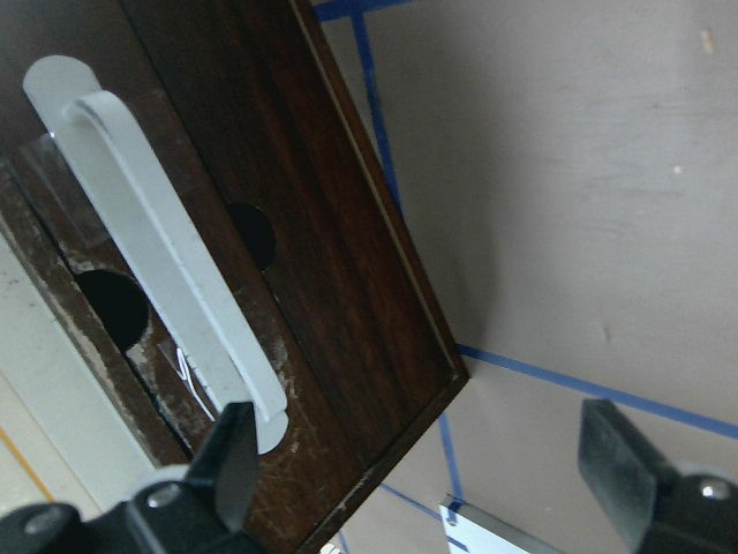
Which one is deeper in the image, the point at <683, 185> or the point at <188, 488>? The point at <683, 185>.
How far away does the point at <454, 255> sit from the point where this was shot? 355 millimeters.
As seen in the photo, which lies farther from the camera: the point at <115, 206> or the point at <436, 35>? The point at <436, 35>.
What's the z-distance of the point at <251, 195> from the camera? 288 millimeters.
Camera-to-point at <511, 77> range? 270 millimeters.
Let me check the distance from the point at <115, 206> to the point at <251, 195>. 75 millimeters.
